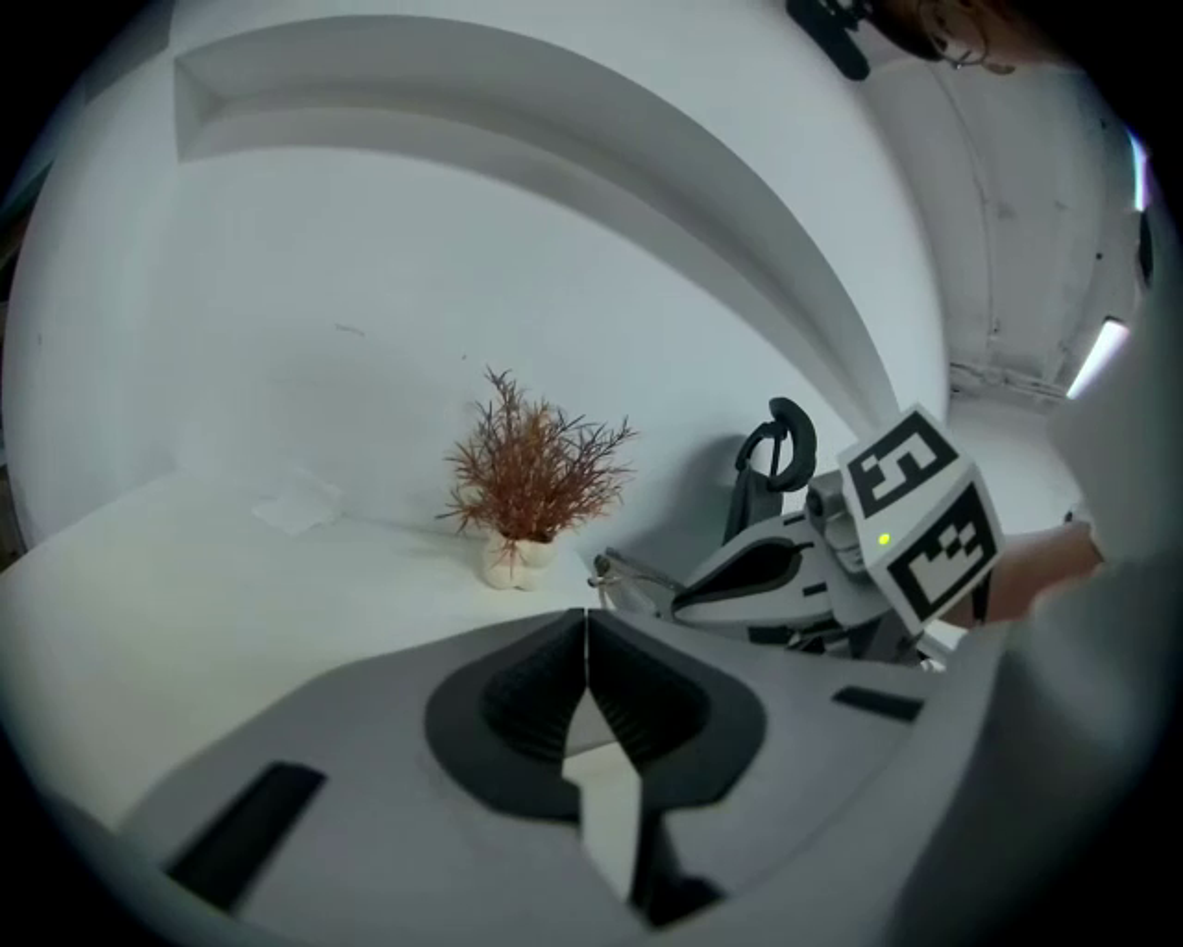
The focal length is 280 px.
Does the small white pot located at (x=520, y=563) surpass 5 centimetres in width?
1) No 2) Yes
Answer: 2
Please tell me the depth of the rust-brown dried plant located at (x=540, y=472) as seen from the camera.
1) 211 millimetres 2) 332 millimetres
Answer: 2
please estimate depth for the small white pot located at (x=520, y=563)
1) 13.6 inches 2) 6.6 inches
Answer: 1
